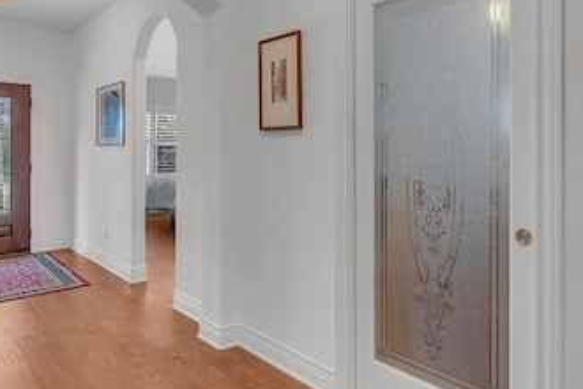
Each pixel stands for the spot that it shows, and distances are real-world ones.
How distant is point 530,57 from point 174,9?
314cm

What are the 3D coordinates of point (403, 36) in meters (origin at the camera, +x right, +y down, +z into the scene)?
(0.50, -0.70, 2.10)

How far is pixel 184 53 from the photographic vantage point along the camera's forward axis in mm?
3924

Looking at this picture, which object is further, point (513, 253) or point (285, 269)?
point (285, 269)

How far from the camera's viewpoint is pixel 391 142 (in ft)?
7.19

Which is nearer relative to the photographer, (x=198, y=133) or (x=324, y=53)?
(x=324, y=53)

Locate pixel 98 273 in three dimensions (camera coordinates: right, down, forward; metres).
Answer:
(-1.89, 0.76, 5.20)

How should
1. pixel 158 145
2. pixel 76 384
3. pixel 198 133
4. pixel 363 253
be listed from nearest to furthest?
pixel 363 253 < pixel 76 384 < pixel 198 133 < pixel 158 145

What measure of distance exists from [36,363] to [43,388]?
0.37 m

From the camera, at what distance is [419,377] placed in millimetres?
2148

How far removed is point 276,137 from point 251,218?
55 cm

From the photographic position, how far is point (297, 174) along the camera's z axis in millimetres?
2681

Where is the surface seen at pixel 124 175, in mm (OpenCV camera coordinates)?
(-1578, -194, 4953)

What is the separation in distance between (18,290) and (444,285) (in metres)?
3.95

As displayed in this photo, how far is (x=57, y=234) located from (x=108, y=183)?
1563mm

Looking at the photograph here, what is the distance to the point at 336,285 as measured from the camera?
2450 millimetres

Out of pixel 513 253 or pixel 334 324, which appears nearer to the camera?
pixel 513 253

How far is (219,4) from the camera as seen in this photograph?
9.79ft

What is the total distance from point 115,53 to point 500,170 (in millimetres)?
4409

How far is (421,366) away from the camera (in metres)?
2.14

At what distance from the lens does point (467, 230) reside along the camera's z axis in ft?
6.28

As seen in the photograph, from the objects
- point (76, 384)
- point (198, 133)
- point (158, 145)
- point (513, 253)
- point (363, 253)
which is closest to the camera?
point (513, 253)

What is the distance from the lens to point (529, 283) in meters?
1.70
